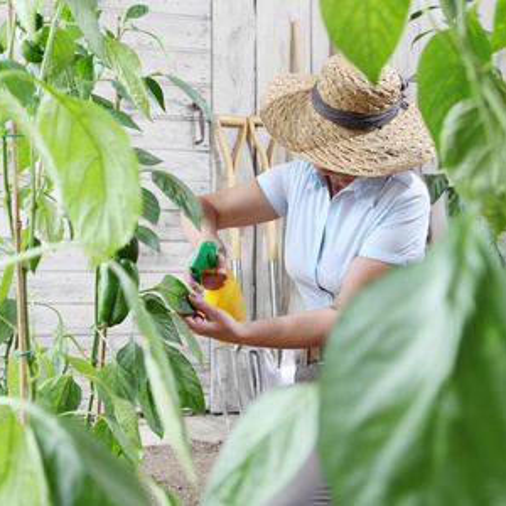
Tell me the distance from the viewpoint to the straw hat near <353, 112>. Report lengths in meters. 2.341 m
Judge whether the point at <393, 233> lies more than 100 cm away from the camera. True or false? true
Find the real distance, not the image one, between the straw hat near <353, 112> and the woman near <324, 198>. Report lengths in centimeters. 30.1 cm
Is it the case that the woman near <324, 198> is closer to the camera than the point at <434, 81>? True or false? false
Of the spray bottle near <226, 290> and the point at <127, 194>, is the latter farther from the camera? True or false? false
